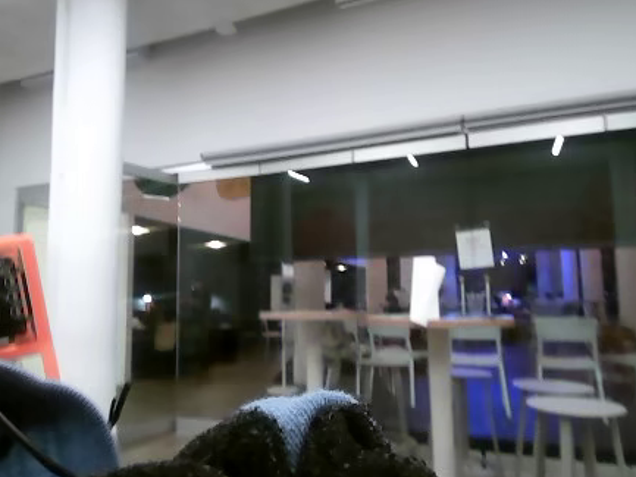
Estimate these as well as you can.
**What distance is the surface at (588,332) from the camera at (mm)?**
3189 mm

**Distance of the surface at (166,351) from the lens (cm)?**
375.8 cm

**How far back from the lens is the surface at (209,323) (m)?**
3.738 m

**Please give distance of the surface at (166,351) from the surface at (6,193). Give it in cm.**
182.6 cm

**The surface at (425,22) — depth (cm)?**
305.4 cm

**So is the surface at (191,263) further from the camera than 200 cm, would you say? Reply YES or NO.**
YES

